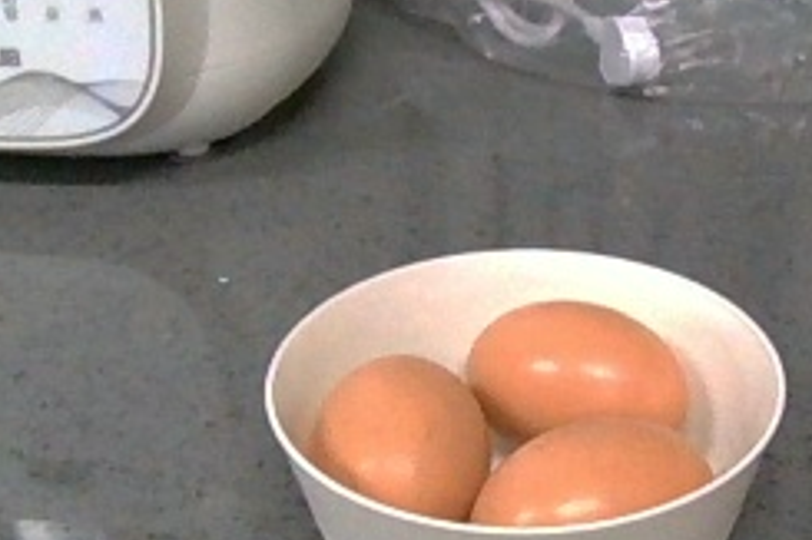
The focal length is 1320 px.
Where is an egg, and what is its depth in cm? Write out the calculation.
Position in the image: (402, 438)
Opposite edges: (330, 395), (484, 472)
Size in the image = √((484 - 330)² + (472 - 395)²) = 172 px
True size ≈ 4.1 cm
Depth = focal length · true size / size in the image = 1320 · 4.1 / 172 = 31.5 cm
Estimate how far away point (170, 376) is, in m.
0.390
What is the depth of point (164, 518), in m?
0.331
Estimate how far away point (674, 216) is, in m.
0.485
